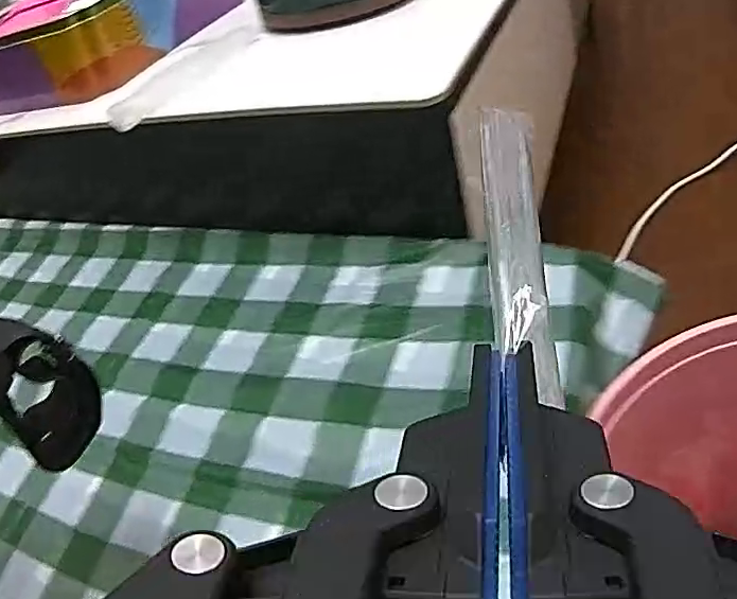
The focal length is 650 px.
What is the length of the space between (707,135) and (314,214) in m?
0.839

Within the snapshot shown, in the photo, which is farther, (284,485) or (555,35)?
(555,35)

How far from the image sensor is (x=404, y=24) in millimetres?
449

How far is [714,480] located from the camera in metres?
0.399

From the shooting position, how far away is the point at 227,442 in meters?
0.330

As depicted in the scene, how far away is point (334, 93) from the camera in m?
0.375

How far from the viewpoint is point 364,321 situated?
0.374 m

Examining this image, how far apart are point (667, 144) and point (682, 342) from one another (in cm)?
76.6

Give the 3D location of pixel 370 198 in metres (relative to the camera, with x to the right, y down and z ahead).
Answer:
(0.001, -0.063, 0.405)

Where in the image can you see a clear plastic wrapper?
(514,246)

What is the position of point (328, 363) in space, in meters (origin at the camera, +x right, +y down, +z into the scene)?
(-0.022, 0.035, 0.355)

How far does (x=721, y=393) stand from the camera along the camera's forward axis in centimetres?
35.3

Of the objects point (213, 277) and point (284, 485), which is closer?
point (284, 485)

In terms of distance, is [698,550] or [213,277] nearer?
[698,550]

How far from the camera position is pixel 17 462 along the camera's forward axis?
0.351 meters

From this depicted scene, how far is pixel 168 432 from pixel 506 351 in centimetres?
26.9

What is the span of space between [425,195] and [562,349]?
0.130 metres

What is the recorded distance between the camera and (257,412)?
1.117 feet
